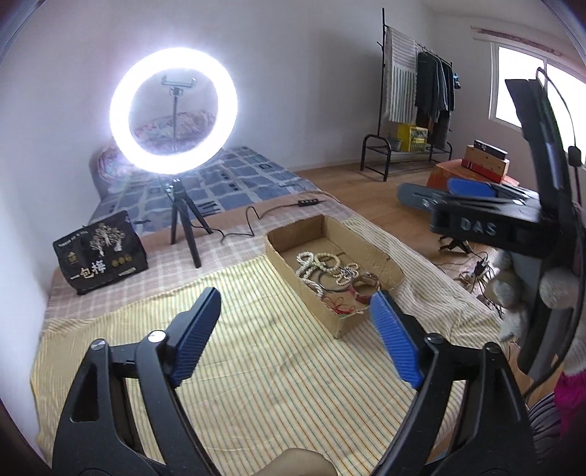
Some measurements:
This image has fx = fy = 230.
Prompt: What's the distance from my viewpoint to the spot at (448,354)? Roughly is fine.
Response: 6 centimeters.

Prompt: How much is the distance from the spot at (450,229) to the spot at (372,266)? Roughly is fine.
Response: 36 centimeters.

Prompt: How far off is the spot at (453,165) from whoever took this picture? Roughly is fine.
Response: 149 centimeters.

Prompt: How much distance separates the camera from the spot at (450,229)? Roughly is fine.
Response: 10 centimeters.

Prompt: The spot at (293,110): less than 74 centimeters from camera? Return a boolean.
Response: False

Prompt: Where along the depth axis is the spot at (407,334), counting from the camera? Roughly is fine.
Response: 8 centimeters.

